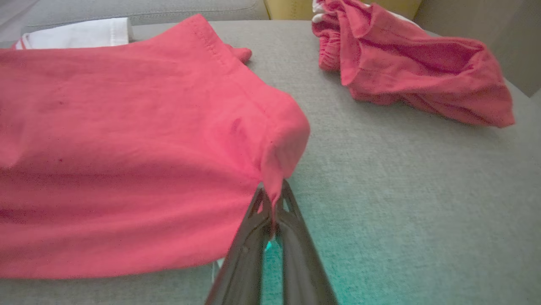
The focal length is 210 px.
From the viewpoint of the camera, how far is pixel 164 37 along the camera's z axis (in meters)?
0.20

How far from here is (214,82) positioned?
171mm

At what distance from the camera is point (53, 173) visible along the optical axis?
0.12m

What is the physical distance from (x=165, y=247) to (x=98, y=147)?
7.0 cm

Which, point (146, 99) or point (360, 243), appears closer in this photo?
point (360, 243)

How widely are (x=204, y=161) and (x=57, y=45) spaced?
0.22m

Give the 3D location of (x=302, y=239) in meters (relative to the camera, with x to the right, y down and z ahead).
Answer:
(0.011, 0.023, 0.070)

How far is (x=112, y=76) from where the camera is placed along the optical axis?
0.538 feet

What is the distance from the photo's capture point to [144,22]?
0.42 metres

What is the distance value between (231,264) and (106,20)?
0.30 metres

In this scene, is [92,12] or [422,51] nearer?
[422,51]

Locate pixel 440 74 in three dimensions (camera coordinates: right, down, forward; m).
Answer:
(0.136, -0.076, 0.161)

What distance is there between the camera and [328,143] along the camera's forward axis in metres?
0.15

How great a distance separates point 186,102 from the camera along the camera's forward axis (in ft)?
0.52

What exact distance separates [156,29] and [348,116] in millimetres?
266

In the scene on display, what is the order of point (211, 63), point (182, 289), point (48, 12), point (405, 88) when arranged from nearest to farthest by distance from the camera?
1. point (182, 289)
2. point (405, 88)
3. point (211, 63)
4. point (48, 12)

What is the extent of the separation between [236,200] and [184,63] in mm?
142

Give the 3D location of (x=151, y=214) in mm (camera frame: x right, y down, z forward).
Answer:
(-66, 25, 114)

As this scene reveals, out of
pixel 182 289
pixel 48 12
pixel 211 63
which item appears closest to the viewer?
pixel 182 289

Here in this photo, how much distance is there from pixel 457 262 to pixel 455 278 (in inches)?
0.40

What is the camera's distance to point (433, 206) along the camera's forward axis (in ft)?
0.44

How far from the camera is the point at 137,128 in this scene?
0.14 meters

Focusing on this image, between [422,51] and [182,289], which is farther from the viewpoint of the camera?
[422,51]
